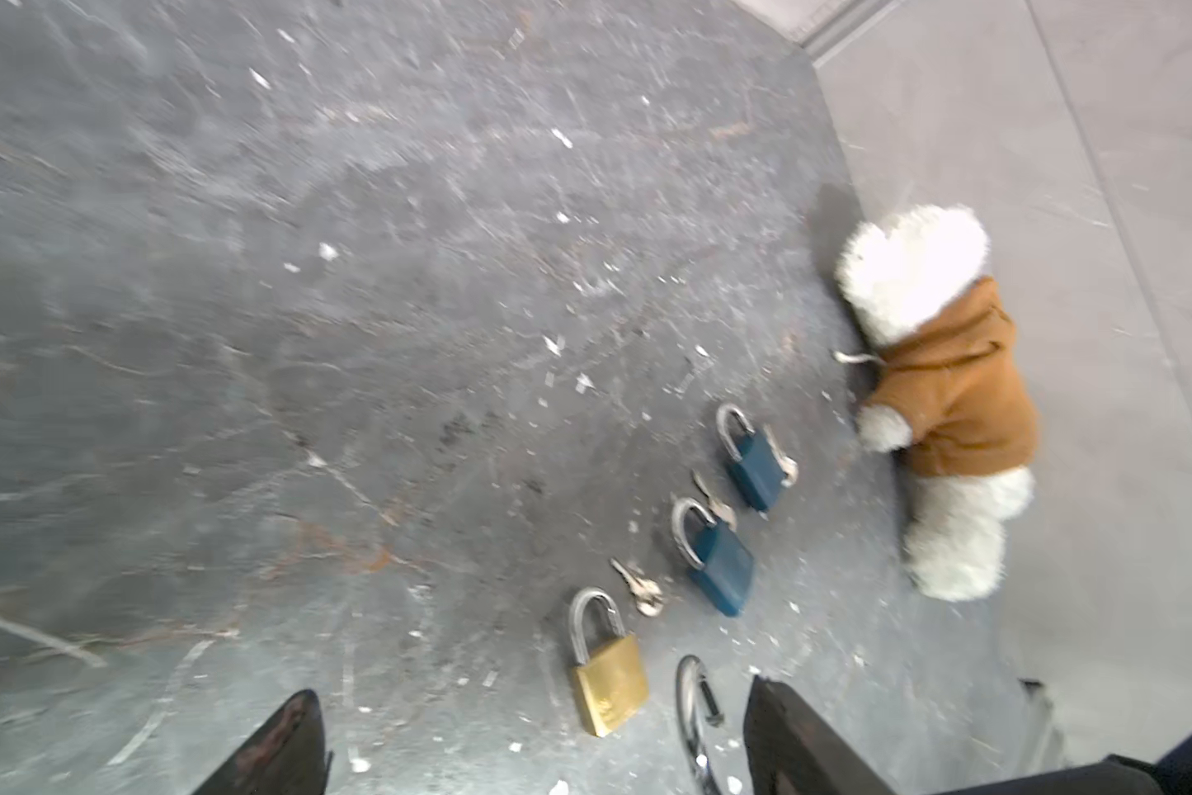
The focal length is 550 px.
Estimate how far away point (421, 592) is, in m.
0.206
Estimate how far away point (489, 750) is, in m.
0.206
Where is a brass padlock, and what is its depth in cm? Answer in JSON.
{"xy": [612, 679], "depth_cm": 23.6}
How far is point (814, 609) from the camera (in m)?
0.363
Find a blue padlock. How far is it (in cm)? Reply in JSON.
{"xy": [722, 563], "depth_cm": 29.5}
